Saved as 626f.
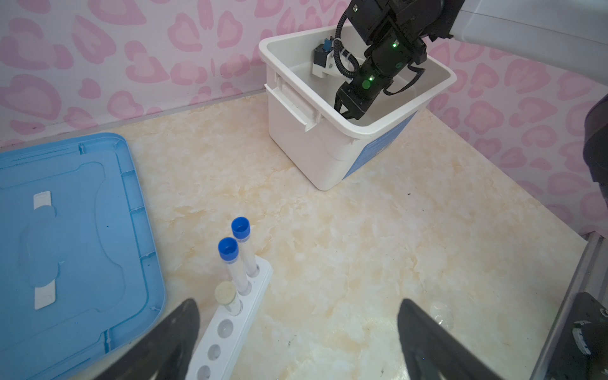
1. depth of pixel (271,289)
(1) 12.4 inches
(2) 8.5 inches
1
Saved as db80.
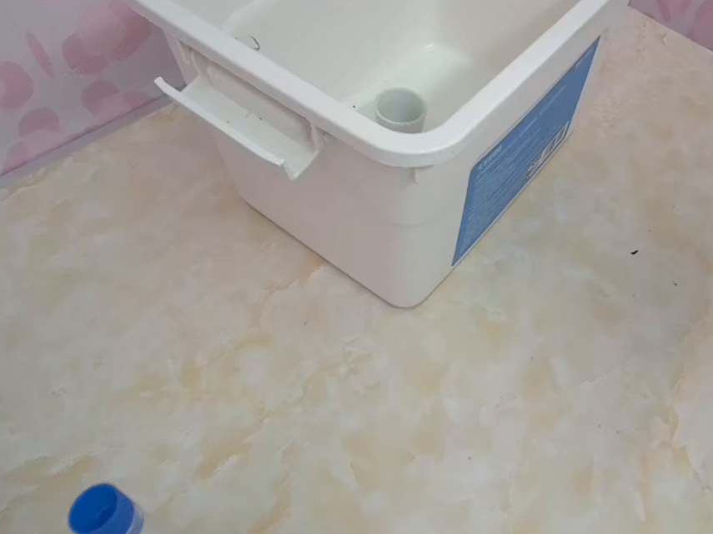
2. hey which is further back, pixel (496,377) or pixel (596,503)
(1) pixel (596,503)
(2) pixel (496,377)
2
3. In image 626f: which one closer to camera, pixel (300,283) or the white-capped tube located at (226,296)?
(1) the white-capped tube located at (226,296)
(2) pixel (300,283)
1
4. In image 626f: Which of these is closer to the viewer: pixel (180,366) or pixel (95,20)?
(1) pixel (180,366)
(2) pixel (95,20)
1
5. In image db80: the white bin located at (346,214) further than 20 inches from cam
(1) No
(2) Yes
1
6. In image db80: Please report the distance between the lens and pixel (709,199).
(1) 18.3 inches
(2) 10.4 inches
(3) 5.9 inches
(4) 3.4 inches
1
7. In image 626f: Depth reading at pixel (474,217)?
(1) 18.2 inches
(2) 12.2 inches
1
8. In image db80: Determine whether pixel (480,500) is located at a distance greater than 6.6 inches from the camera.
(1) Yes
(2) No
1
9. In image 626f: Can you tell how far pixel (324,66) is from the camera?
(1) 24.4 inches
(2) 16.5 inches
2
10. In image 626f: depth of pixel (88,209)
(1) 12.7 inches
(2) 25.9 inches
1
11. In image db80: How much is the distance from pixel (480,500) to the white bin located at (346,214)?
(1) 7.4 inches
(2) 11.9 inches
1
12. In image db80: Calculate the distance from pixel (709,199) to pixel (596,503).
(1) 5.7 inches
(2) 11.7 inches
2
